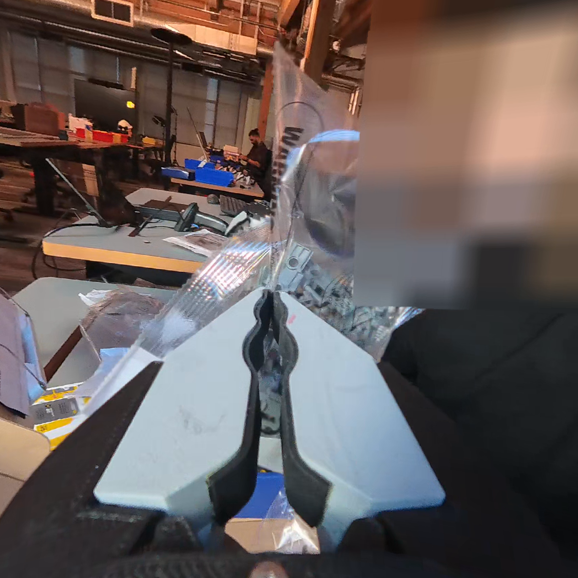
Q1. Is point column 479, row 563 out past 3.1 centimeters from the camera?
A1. yep

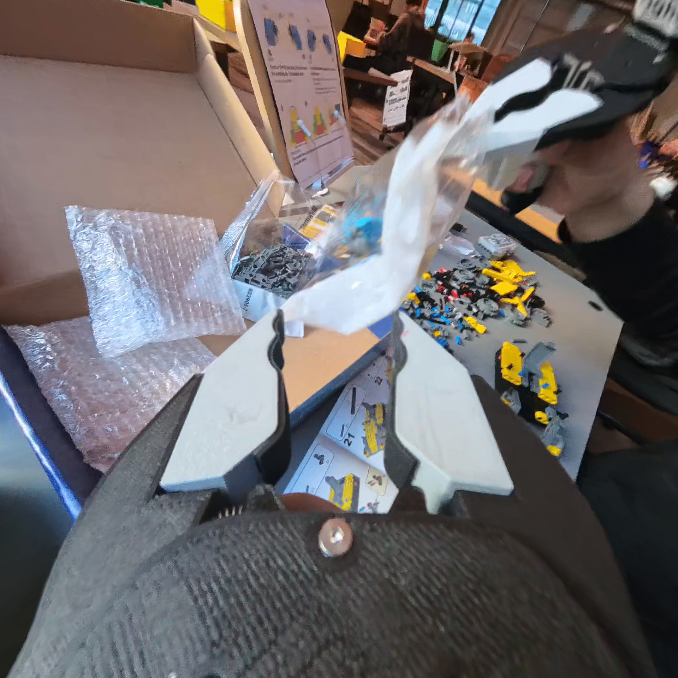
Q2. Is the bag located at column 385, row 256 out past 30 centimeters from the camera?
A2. nope

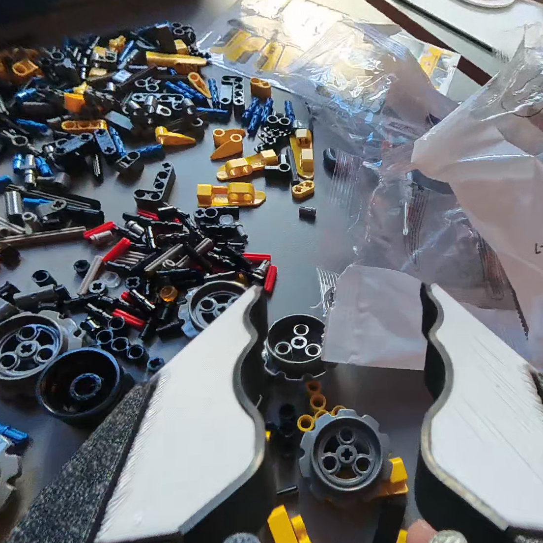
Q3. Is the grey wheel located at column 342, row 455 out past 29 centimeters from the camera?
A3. nope

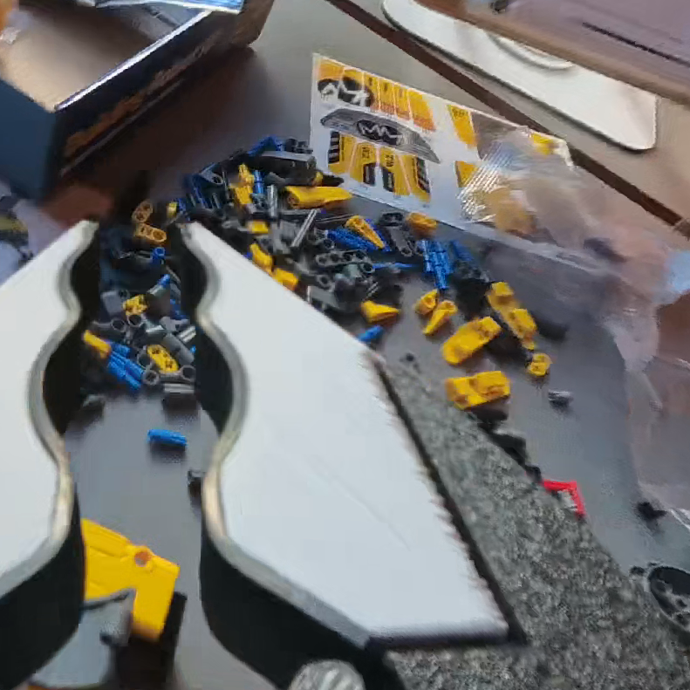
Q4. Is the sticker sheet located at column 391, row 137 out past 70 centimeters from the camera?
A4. nope

